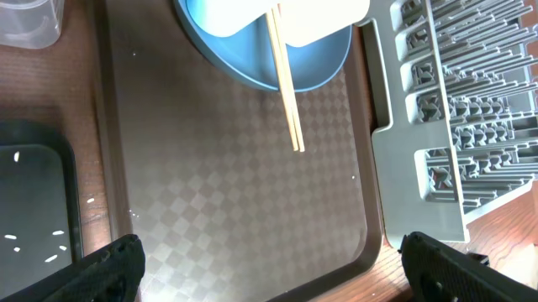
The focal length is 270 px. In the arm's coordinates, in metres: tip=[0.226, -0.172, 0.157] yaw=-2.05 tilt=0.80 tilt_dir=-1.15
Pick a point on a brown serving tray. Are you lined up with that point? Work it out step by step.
Brown serving tray: at (253, 216)
Where the gripper would land if lowered straight down: (165, 213)
Error right in the picture ≈ 0.084 m
Error up in the picture ≈ -0.006 m
Picture right, in the arm's axes = (cos(yaw), sin(yaw)) = (cos(-2.05), sin(-2.05)) = (-0.461, -0.887)
Picture up, in the arm's axes = (-sin(yaw), cos(yaw)) = (0.887, -0.461)
Move = error right · picture right + error up · picture up = 0.084 · (-0.461, -0.887) + (-0.006) · (0.887, -0.461) = (-0.044, -0.072) m
Goal = tip + move = (0.226, -0.172) + (-0.044, -0.072) = (0.182, -0.244) m
Distance to move = √((-0.044)² + (-0.072)²) = 0.084 m
Lined up (within 0.02 m)? 0.084 ≥ 0.02, so no
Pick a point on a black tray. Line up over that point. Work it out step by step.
Black tray: at (38, 171)
Where the gripper would land if lowered straight down: (165, 213)
Error right in the picture ≈ -0.087 m
Error up in the picture ≈ 0.031 m
Picture right, in the arm's axes = (cos(yaw), sin(yaw)) = (cos(-2.05), sin(-2.05)) = (-0.461, -0.887)
Picture up, in the arm's axes = (-sin(yaw), cos(yaw)) = (0.887, -0.461)
Move = error right · picture right + error up · picture up = -0.087 · (-0.461, -0.887) + 0.031 · (0.887, -0.461) = (0.068, 0.063) m
Goal = tip + move = (0.226, -0.172) + (0.068, 0.063) = (0.294, -0.109) m
Distance to move = √(0.068² + 0.063²) = 0.093 m
Lined up to begin with (within 0.02 m)? 0.093 ≥ 0.02, so no
